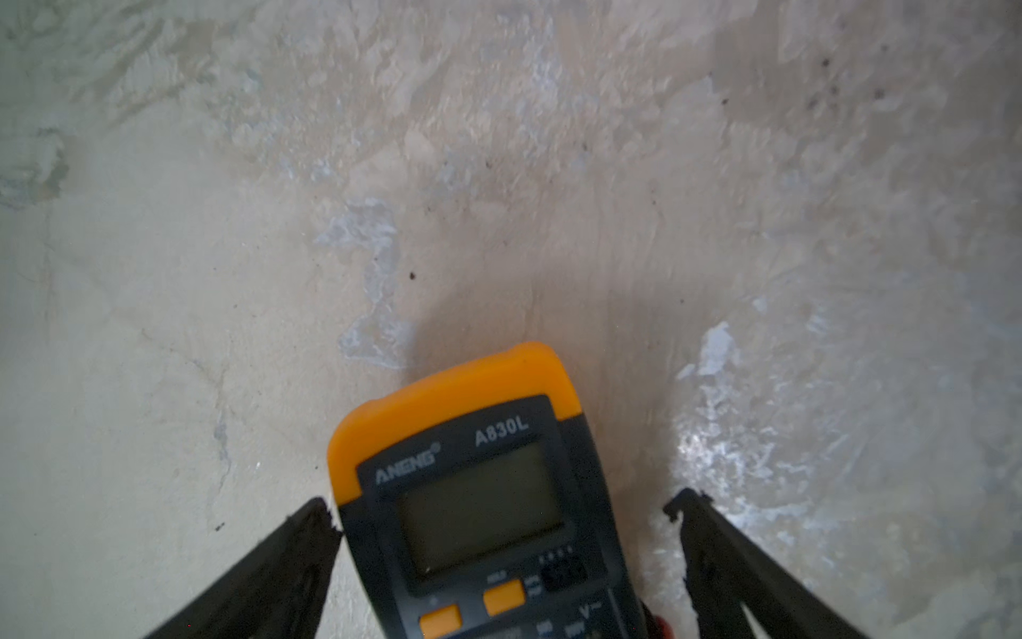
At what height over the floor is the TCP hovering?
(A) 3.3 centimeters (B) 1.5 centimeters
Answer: A
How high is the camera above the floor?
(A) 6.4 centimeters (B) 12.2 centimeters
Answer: B
